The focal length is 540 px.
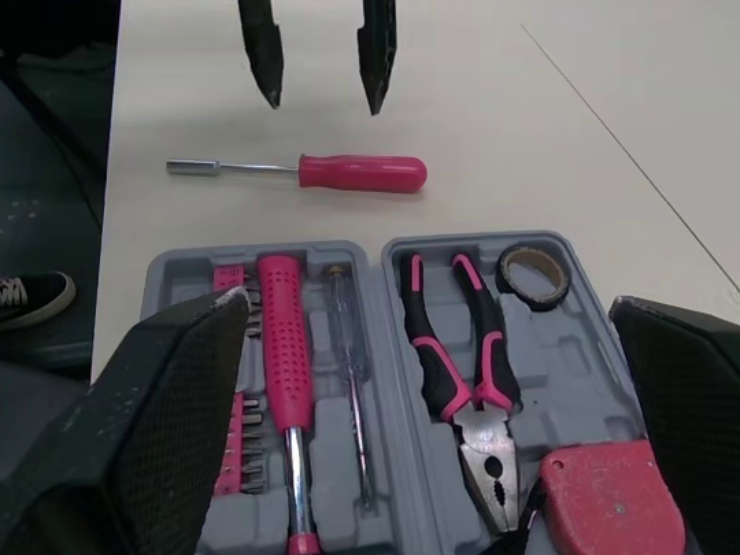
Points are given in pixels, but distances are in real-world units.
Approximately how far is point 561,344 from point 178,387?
0.845 ft

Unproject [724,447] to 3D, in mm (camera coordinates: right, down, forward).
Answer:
(46, 22, 67)

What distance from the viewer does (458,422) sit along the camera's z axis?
0.252 m

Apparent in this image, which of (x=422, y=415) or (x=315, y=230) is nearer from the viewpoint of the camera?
(x=422, y=415)

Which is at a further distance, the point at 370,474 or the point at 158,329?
the point at 370,474

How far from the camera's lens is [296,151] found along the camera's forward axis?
389mm

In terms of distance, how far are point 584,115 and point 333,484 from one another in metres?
0.378

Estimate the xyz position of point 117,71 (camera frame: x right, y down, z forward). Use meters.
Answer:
(-0.205, -0.167, 0.439)

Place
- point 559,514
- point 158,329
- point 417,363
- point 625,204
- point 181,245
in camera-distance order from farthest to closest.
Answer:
point 625,204
point 181,245
point 417,363
point 559,514
point 158,329

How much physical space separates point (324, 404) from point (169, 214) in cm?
17.0

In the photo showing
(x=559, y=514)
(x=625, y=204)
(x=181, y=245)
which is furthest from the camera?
(x=625, y=204)

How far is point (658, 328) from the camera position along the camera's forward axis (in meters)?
0.083

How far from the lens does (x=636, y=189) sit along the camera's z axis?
397 mm

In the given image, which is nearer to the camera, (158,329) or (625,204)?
(158,329)

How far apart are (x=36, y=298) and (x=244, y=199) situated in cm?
88.6

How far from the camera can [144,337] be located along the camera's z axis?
0.235 ft

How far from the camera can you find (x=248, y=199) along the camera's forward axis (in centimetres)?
35.6

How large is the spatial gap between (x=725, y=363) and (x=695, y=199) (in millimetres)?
394

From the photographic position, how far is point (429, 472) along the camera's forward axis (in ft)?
0.771

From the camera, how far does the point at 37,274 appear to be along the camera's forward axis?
1.076 meters

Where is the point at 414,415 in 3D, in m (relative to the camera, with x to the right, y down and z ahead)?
(0.021, 0.065, 0.252)

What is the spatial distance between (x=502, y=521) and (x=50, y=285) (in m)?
1.083

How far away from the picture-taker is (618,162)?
16.38 inches
